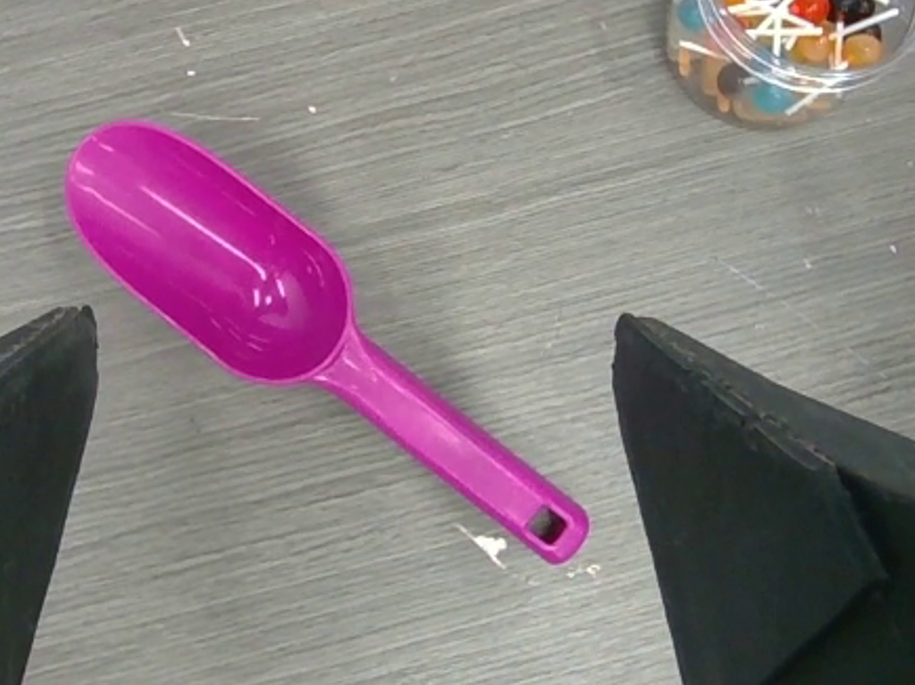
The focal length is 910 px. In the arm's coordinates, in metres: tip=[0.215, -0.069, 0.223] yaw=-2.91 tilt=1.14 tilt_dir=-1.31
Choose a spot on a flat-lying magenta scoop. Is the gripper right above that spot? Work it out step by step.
Flat-lying magenta scoop: pixel (213, 257)
Where the gripper would land: (387, 403)
Offset right in the image ≈ -0.064 m
Offset up in the image ≈ 0.054 m
Image right, in the arm's axes = (cos(yaw), sin(yaw)) = (cos(-2.91), sin(-2.91)) = (-0.973, -0.230)
Image up, in the arm's axes = (-sin(yaw), cos(yaw)) = (0.230, -0.973)
Move = offset right * image right + offset up * image up = -0.064 * (-0.973, -0.230) + 0.054 * (0.230, -0.973) = (0.075, -0.038) m
Goal = tip + move = (0.215, -0.069) + (0.075, -0.038) = (0.290, -0.107) m
Distance to move = sqrt(0.075^2 + (-0.038)^2) = 0.084 m
Lined up (within 0.02 m)? 0.084 >= 0.02, so no
